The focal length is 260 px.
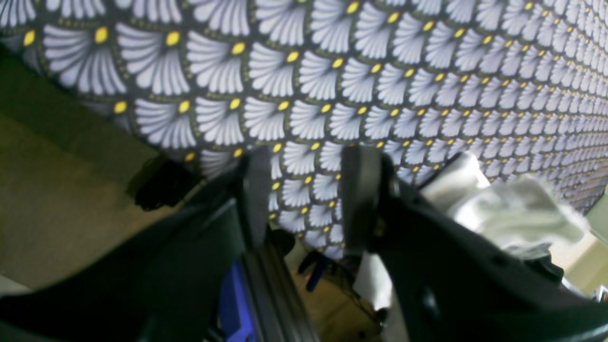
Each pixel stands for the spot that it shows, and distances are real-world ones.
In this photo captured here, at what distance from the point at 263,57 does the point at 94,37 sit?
0.220 ft

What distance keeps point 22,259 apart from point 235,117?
1.138 metres

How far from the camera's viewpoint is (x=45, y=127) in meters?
0.651

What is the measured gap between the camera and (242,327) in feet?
1.144

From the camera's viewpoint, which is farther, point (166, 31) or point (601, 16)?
point (601, 16)

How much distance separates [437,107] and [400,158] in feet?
0.159

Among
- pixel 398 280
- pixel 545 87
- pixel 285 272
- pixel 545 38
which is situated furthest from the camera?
pixel 285 272

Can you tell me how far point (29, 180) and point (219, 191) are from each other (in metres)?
0.960

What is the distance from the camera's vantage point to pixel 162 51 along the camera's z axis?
109 mm

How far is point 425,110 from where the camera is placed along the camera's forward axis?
19.6 centimetres

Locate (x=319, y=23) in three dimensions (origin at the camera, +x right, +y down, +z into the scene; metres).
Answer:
(0.005, -0.075, 0.129)

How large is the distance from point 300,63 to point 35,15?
104 millimetres

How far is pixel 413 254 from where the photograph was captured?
7.8cm

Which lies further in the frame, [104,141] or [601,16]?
[104,141]

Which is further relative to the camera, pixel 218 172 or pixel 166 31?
pixel 218 172

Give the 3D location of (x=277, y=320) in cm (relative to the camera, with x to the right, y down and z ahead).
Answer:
(-4.2, 19.6, 34.3)

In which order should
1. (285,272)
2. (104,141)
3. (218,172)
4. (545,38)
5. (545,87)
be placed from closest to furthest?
(218,172) < (545,38) < (545,87) < (285,272) < (104,141)

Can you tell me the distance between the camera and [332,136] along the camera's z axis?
175mm

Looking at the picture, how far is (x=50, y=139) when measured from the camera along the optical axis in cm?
66.8

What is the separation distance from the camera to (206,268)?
0.076 meters

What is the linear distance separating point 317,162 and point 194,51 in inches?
3.97

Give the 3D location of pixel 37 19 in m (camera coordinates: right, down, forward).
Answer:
(-0.097, -0.055, 0.090)

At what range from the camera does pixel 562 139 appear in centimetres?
31.5
